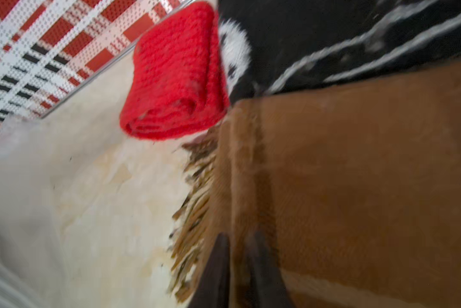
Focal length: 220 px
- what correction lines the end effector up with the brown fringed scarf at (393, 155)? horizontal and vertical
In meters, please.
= 0.073 to the right; 0.032 up
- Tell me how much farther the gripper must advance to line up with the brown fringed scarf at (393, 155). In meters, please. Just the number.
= 0.023
